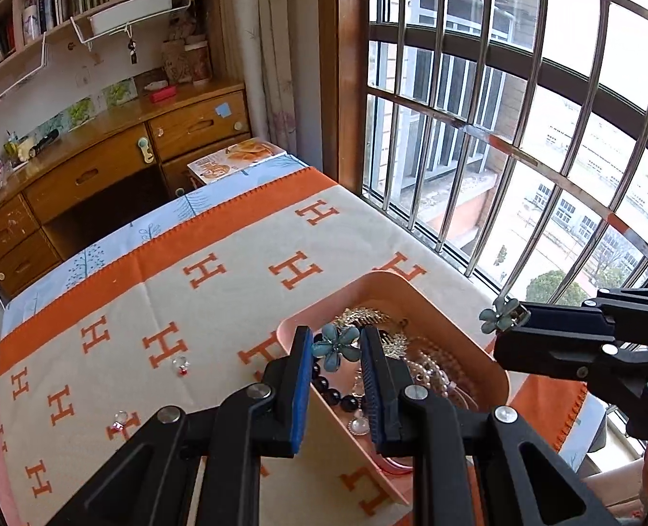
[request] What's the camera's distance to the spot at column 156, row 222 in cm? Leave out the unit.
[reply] 43
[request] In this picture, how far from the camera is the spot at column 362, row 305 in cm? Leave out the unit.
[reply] 30
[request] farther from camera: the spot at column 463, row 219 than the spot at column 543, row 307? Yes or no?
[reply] yes
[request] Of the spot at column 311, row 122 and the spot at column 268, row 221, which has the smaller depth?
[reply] spot at column 268, row 221
